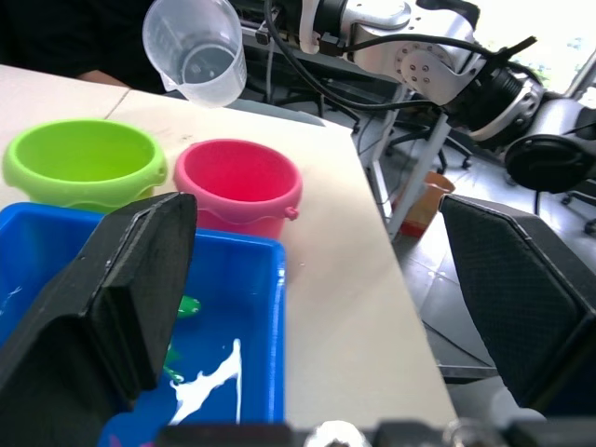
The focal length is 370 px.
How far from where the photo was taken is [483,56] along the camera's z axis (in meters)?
0.296

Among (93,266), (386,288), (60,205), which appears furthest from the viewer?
(386,288)

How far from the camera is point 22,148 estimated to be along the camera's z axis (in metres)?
0.289

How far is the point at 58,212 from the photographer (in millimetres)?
253

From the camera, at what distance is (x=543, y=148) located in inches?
11.78

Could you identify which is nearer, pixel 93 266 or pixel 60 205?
pixel 93 266

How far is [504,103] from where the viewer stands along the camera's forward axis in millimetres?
313

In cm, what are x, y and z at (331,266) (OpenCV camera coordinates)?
(3.4, 4.7, 38.6)

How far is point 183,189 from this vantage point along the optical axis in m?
0.293

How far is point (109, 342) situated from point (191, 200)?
0.146 feet

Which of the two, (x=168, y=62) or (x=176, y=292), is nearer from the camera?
(x=176, y=292)

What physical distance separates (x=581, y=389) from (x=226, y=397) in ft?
0.718

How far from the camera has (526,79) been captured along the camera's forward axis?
312 mm

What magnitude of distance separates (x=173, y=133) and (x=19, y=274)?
31.4cm

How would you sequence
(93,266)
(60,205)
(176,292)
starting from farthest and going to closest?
(60,205) > (176,292) > (93,266)

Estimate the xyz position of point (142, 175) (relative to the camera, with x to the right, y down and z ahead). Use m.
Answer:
(-0.124, -0.037, 0.288)

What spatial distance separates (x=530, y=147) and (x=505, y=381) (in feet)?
0.960

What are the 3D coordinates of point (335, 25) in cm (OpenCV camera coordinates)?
(3.3, -17.4, 32.0)

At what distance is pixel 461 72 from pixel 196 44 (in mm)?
242

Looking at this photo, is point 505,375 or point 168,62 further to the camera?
point 168,62

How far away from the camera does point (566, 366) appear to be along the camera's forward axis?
0.061 metres

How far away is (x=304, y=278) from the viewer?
0.364m

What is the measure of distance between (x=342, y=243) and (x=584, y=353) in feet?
1.191
